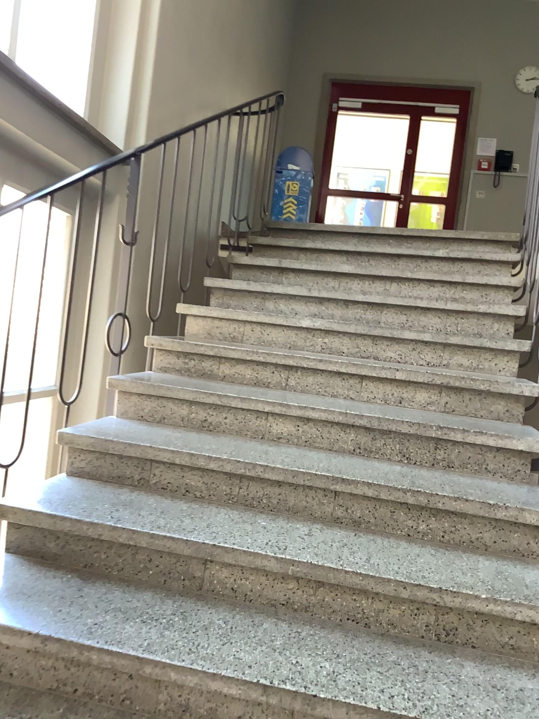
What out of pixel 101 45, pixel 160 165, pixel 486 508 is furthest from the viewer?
pixel 160 165

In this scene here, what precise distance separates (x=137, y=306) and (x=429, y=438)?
4.65ft

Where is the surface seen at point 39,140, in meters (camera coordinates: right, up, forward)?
(-0.85, 0.78, 2.21)

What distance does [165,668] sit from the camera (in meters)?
1.35

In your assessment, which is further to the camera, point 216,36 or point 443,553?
point 216,36

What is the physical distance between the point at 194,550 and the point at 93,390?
1019mm

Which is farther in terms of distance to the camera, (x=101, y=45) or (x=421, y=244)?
(x=421, y=244)

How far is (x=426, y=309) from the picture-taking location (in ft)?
9.66

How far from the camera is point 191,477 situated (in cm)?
196

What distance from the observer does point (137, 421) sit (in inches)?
92.4

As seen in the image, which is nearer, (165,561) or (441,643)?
(441,643)

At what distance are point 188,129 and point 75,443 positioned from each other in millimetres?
1677

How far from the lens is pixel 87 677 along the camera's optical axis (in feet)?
4.58

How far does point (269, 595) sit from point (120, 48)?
2.64m

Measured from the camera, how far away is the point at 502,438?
2035mm

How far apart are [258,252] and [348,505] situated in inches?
85.9

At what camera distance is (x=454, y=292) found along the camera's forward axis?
10.0ft

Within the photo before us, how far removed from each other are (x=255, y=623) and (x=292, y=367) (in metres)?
1.25

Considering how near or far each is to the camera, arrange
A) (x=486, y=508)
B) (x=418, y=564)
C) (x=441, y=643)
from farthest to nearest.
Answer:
(x=486, y=508), (x=418, y=564), (x=441, y=643)

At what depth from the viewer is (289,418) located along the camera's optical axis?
222 centimetres

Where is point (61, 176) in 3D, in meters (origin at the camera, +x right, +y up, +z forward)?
(-0.84, 0.71, 2.42)

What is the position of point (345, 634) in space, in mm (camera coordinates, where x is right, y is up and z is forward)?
(194, -714, 1509)

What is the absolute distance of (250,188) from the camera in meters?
3.82
